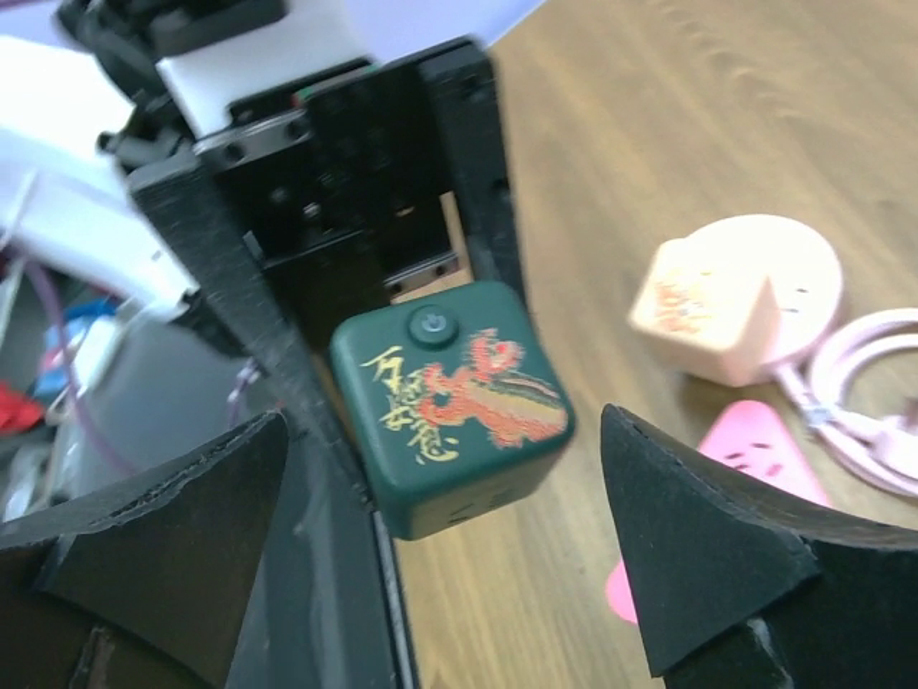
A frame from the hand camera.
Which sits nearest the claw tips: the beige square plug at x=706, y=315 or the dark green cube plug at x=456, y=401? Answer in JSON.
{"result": "dark green cube plug"}

